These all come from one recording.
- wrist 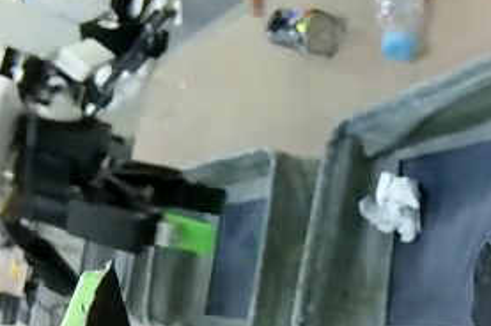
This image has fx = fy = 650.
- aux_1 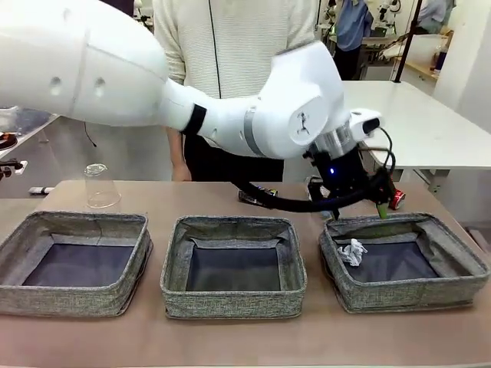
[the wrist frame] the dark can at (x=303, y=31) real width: 5.3 centimeters
